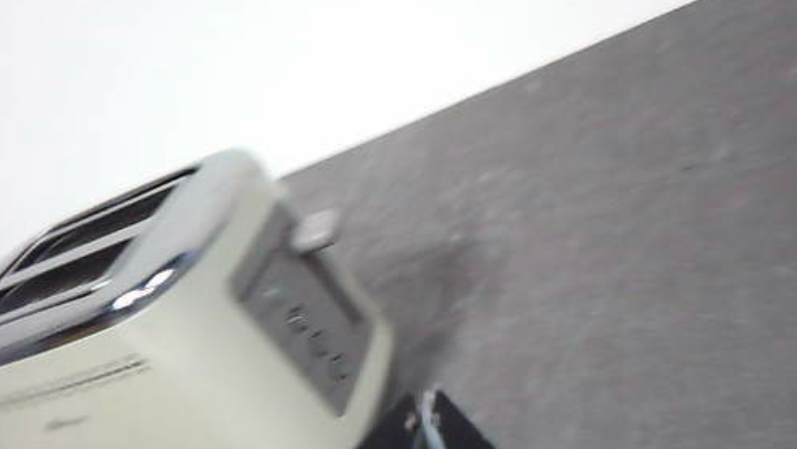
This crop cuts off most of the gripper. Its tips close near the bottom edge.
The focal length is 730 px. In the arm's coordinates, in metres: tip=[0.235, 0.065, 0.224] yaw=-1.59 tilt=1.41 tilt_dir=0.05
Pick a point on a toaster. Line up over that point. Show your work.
Toaster: at (155, 354)
Where the gripper would land: below the image
Offset right in the image ≈ -0.175 m
Offset up in the image ≈ 0.195 m
Image right, in the arm's axes = (cos(yaw), sin(yaw)) = (cos(-1.59), sin(-1.59)) = (-0.019, -1.000)
Image up, in the arm's axes = (-sin(yaw), cos(yaw)) = (1.000, -0.019)
Move = offset right × image right + offset up × image up = -0.175 × (-0.019, -1.000) + 0.195 × (1.000, -0.019) = (0.198, 0.171) m
New position = tip + move = (0.235, 0.065) + (0.198, 0.171) = (0.433, 0.236) m
Length of the move = √(0.198² + 0.171²) = 0.262 m
Lined up already (within 0.02 m)? 0.262 ≥ 0.02, so no
